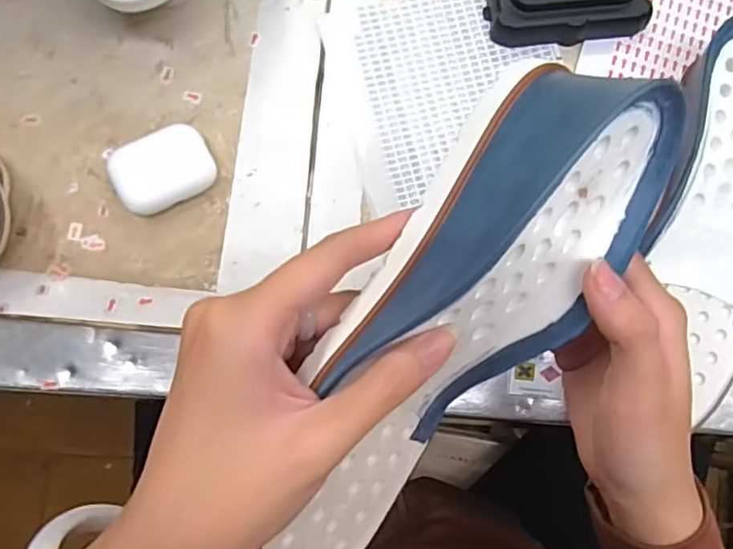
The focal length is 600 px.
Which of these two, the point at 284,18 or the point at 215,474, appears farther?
the point at 284,18

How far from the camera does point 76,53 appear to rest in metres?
0.41

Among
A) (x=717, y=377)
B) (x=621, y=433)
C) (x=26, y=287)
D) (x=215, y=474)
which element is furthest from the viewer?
(x=26, y=287)

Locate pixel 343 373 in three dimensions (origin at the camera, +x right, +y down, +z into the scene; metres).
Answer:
(-0.007, 0.037, 0.224)

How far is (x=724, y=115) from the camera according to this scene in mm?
340

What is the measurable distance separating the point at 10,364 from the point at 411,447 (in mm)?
272

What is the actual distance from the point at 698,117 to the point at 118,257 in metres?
0.36

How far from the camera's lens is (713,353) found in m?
0.36

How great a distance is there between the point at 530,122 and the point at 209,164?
239 mm

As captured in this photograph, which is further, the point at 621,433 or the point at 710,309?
the point at 710,309

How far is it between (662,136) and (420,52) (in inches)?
8.70

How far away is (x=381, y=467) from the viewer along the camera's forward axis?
0.30m

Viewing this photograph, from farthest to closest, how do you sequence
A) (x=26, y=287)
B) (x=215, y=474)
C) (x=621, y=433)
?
(x=26, y=287)
(x=621, y=433)
(x=215, y=474)

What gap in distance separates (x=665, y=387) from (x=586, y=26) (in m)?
0.26

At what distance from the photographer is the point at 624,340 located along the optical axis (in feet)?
0.72

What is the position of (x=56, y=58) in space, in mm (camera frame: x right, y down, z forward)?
(-192, -137, 404)

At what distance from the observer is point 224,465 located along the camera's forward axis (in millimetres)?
204

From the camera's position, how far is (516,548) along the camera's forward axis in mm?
406

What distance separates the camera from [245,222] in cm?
39.6

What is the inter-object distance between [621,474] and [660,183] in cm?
12.4

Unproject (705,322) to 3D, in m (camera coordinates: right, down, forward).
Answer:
(0.222, 0.031, 0.364)

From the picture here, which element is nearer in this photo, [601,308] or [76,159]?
[601,308]

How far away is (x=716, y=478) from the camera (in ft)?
3.66
